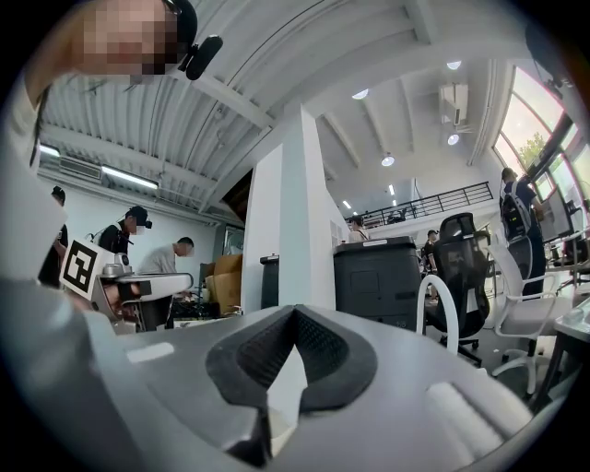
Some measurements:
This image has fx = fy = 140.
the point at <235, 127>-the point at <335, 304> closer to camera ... point at <335, 304>
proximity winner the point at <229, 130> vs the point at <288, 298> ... point at <288, 298>
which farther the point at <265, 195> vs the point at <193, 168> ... point at <193, 168>
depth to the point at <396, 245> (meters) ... 0.68
